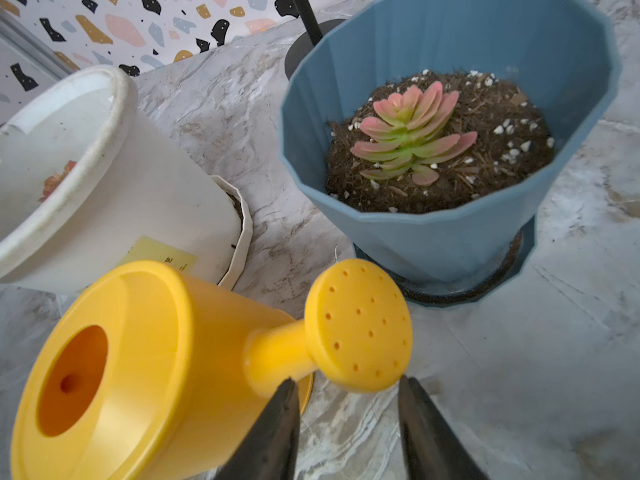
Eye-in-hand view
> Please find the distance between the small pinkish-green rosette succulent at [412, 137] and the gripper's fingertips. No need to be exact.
5 inches.
